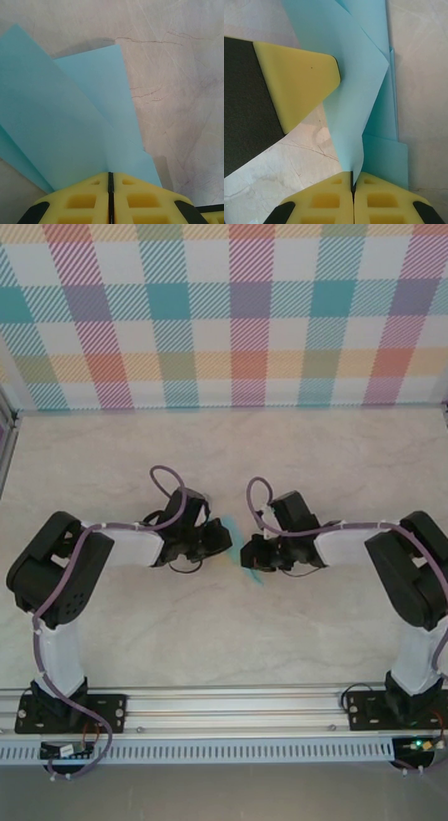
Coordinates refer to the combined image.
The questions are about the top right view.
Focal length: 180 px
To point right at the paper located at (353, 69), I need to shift 0.0 centimeters to the left and 5.2 centimeters up.
